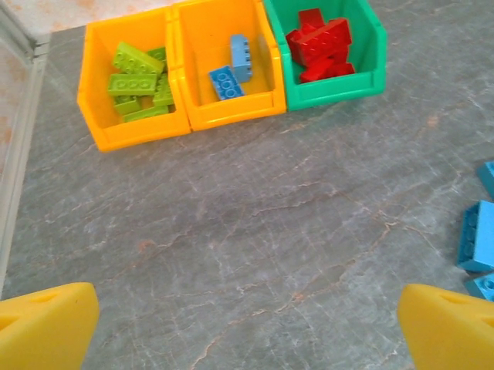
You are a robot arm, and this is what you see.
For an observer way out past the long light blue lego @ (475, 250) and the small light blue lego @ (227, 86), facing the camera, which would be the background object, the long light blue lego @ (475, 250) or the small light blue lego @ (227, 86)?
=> The long light blue lego
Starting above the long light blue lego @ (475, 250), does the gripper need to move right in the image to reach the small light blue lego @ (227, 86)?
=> No
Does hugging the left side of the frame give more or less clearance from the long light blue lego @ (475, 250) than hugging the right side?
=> More
